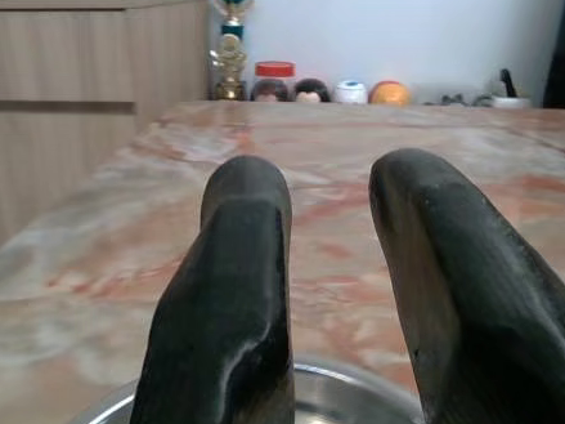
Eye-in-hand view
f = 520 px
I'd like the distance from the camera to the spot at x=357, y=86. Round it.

51 in

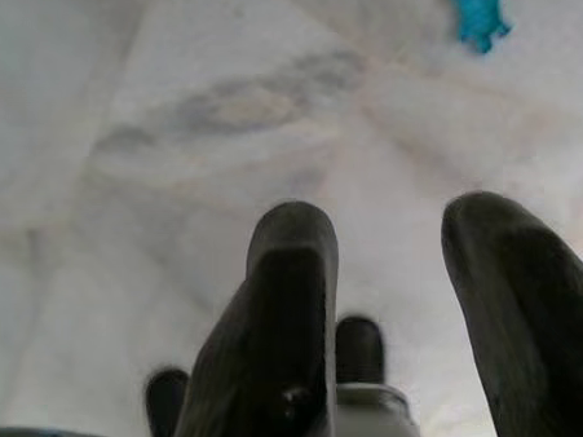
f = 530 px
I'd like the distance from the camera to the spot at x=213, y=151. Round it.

27 in

